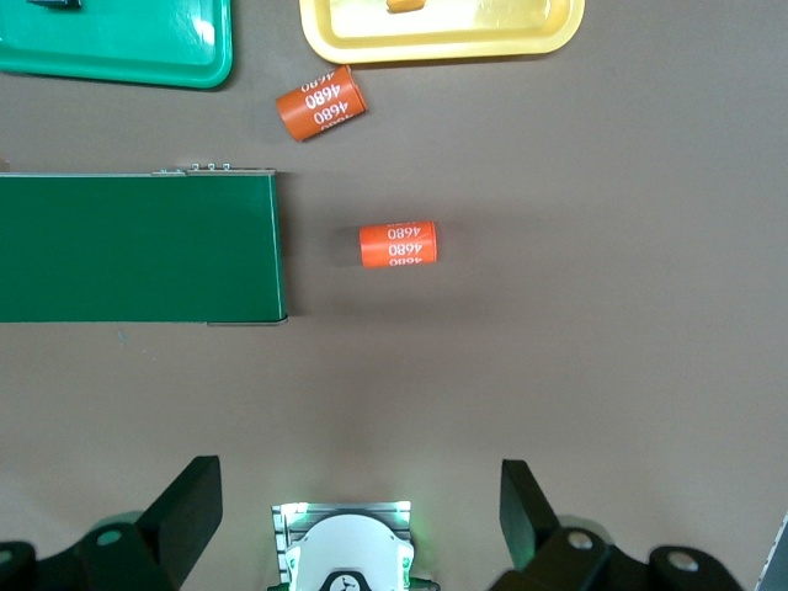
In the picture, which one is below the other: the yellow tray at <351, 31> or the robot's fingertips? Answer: The robot's fingertips appear below the yellow tray at <351, 31> in the picture.
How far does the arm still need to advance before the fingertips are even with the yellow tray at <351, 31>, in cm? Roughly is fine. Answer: Roughly 34 cm.
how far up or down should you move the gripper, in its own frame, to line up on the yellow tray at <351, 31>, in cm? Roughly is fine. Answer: Go 28 cm up.
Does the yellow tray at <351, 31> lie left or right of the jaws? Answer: From what I can see, left.
